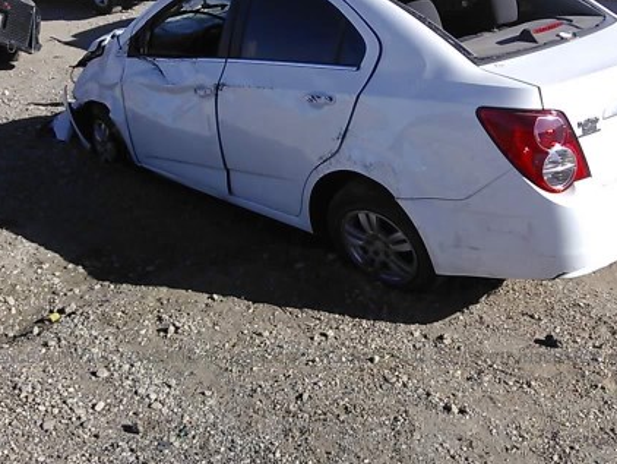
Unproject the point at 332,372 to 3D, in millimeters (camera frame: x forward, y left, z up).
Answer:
(3520, -106, -612)

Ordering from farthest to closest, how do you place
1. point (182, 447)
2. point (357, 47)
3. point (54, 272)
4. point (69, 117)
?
1. point (69, 117)
2. point (54, 272)
3. point (357, 47)
4. point (182, 447)

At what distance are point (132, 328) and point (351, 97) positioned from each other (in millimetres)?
1532

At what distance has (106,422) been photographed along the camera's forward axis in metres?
3.23

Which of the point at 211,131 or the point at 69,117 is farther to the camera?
the point at 69,117

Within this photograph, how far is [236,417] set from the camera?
3251mm

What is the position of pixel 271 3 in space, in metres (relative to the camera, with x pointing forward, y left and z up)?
(4.21, 0.20, 1.23)

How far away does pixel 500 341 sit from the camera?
12.2 feet

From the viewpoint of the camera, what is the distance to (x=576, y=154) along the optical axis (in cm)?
323

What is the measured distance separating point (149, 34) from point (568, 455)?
355 centimetres

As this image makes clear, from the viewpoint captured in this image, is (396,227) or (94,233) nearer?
(396,227)

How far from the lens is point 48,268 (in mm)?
4514

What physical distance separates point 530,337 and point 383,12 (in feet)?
5.48

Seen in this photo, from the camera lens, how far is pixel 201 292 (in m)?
4.21

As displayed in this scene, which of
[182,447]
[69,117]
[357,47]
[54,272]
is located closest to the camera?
[182,447]

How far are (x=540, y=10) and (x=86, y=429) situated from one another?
320 cm

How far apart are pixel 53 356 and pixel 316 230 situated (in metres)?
1.48

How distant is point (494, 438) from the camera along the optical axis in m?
3.09

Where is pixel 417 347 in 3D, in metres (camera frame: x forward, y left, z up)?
(3.68, -0.50, -0.53)

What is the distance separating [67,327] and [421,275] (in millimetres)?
1732

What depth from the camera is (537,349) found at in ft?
12.0

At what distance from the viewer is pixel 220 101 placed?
14.5ft
